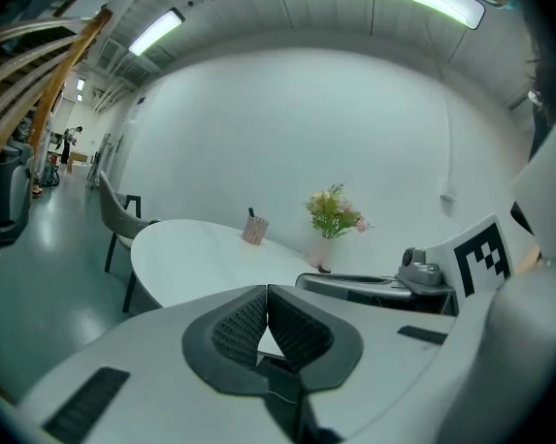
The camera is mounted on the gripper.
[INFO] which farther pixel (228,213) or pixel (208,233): pixel (228,213)
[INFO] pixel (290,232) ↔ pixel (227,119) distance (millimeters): 907
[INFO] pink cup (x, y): (255,229)
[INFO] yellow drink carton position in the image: no yellow drink carton in this image
